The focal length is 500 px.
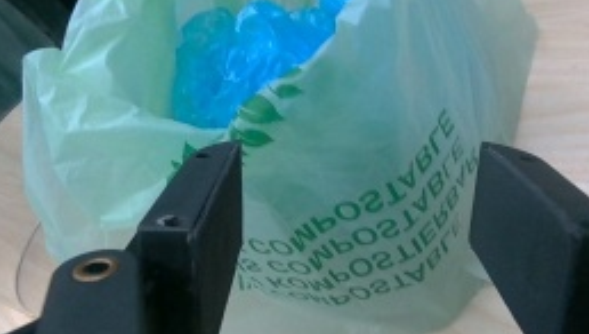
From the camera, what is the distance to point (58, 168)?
0.517 feet

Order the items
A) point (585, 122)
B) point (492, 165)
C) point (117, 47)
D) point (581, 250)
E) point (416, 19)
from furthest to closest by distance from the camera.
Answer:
point (585, 122) > point (117, 47) > point (416, 19) > point (492, 165) > point (581, 250)

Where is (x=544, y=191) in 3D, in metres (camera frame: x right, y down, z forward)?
(0.040, 0.004, 0.078)

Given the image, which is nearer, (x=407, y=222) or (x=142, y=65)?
(x=407, y=222)

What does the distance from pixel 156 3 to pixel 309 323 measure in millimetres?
131

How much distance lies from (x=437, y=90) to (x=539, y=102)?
0.115 m

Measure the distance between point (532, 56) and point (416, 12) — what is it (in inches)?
5.83

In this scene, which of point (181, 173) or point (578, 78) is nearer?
point (181, 173)

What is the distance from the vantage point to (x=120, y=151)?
0.150 metres

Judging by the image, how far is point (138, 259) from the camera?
2.67 inches

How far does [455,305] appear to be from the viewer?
18.8 cm

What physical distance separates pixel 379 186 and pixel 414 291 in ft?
0.172

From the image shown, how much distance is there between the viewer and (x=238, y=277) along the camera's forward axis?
17.2 cm

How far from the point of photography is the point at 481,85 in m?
0.183

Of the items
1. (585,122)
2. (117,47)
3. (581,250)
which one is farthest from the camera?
(585,122)

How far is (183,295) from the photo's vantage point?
74 mm

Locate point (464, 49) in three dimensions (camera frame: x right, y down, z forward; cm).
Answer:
(6.1, -4.2, 17.4)

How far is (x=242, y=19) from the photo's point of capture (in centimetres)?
17.5

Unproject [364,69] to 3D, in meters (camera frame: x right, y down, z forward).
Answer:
(0.018, -0.025, 0.126)

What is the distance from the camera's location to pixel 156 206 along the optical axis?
0.077 meters

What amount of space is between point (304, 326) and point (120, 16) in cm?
12.9

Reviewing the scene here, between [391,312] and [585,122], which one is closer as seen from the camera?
[391,312]
